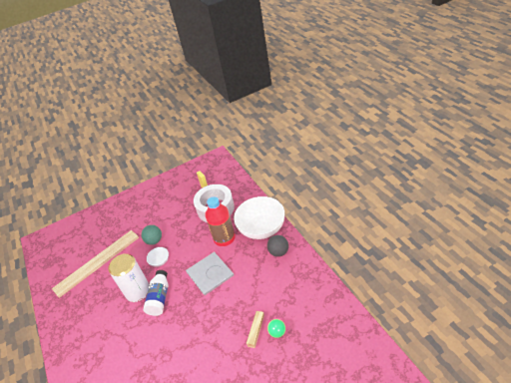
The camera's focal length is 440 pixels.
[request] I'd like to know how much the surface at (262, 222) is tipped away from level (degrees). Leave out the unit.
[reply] 0
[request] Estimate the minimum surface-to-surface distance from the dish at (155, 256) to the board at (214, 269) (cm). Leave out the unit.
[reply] 6.8
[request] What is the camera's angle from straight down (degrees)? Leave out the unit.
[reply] 46
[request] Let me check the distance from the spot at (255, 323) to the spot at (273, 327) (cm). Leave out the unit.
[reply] 5.5
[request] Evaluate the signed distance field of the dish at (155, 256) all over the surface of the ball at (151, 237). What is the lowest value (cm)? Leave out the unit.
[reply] 1.4
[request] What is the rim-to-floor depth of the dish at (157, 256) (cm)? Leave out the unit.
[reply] 1.0
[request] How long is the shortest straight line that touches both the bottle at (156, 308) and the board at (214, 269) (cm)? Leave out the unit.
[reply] 4.7
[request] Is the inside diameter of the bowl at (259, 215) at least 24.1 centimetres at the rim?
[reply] no
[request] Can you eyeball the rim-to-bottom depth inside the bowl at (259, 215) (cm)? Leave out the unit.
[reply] 4.8
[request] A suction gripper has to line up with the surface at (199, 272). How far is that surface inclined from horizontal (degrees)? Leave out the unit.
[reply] 0
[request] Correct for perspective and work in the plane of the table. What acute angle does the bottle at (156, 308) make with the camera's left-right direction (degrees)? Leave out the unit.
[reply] 88
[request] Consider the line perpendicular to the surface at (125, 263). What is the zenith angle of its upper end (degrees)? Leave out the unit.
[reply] 1
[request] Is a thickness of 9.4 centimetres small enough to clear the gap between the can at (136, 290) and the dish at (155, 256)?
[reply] no
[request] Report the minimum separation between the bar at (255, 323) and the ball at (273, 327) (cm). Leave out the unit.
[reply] 2.1
